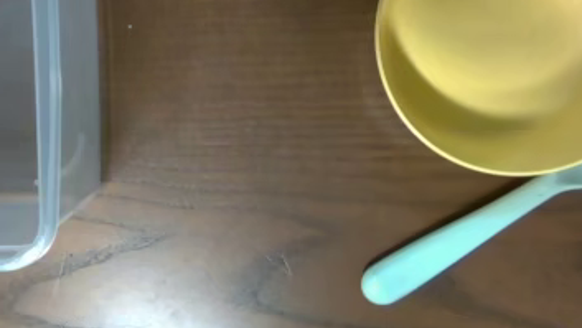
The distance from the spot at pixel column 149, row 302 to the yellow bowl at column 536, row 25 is 0.237m.
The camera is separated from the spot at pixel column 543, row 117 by 0.275m.
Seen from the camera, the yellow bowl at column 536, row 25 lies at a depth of 0.277m.
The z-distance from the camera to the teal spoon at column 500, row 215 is 0.283m.
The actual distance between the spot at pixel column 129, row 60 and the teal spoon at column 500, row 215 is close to 0.202m.
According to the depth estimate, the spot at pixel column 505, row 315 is 0.293m from the camera.
